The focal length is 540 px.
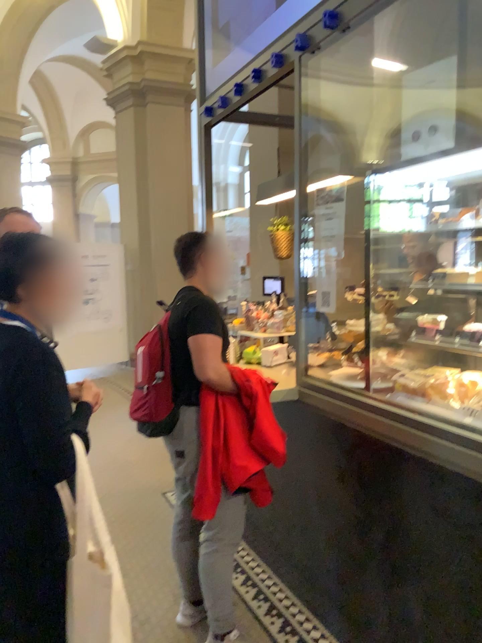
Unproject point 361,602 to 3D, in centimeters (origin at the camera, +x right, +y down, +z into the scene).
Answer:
(44, 105, 199)

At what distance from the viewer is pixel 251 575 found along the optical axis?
105 inches

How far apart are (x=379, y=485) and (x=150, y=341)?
101cm

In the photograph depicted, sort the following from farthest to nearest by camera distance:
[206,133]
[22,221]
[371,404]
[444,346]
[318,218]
[206,133], [444,346], [318,218], [371,404], [22,221]

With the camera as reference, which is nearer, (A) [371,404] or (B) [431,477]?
(B) [431,477]

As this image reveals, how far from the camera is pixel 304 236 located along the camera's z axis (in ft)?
7.62

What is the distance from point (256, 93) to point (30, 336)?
1.92m

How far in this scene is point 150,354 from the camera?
84.1 inches

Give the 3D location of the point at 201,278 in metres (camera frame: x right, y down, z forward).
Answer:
(-0.18, -0.17, 2.29)

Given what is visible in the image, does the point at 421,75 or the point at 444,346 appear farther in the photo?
the point at 444,346

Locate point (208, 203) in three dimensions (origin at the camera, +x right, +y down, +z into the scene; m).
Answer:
(-0.21, -0.72, 3.33)

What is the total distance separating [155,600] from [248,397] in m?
1.14

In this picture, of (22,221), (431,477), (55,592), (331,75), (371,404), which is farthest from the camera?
(331,75)

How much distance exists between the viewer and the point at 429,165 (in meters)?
1.81

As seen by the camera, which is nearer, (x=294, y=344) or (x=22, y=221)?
(x=22, y=221)

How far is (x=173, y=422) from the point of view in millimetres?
2150

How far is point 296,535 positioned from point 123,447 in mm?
2249

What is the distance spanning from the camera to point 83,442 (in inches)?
54.1

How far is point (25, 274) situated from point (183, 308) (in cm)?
80

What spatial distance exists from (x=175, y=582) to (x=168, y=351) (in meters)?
1.22

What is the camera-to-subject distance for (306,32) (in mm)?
2227

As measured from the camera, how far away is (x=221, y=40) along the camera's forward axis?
10.4ft

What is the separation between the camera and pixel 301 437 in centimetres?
235
